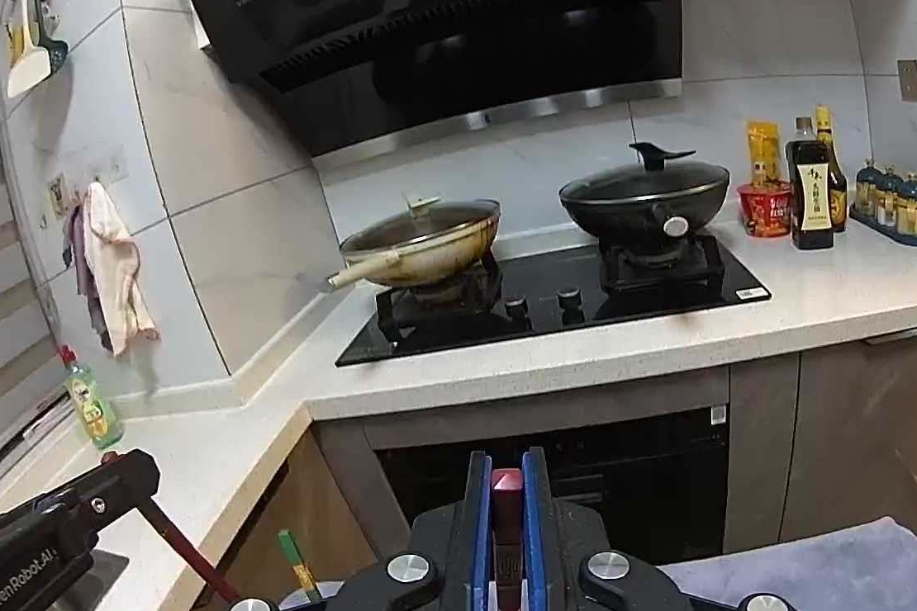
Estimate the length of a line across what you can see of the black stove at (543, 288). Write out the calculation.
Actual size: about 72.0 cm
Opposite edges: (373, 315), (736, 259)
Size in pixels = sqrt((736 - 373)^2 + (315 - 259)^2) = 367 px
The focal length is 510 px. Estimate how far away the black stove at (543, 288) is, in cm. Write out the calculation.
Depth = focal length * actual size / size in pixels = 510 * 72.0 / 367 = 100.1 cm
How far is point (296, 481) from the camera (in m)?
0.76
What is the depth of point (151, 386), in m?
0.85
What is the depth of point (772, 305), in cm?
73.7
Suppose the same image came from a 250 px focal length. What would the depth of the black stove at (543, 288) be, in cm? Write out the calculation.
Depth = focal length * actual size / size in pixels = 250 * 72.0 / 367 = 49.0 cm
